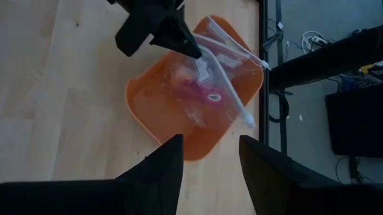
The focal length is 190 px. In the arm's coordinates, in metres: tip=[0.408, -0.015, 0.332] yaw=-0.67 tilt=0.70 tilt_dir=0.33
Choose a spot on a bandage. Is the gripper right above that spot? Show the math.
Bandage: at (202, 93)
Where the gripper would land: (132, 147)
Gap right in the image ≈ 0.112 m
Gap up in the image ≈ 0.104 m
Image right, in the arm's axes = (cos(yaw), sin(yaw)) = (cos(-0.67), sin(-0.67)) = (0.784, -0.621)
Image up, in the arm's axes = (-sin(yaw), cos(yaw)) = (0.621, 0.784)
Move = gap right · image right + gap up · image up = 0.112 · (0.784, -0.621) + 0.104 · (0.621, 0.784) = (0.152, 0.012) m
Target = tip + move = (0.408, -0.015) + (0.152, 0.012) = (0.560, -0.003) m
Length of the move = √(0.152² + 0.012²) = 0.152 m
Lined up (within 0.02 m)? 0.152 ≥ 0.02, so no
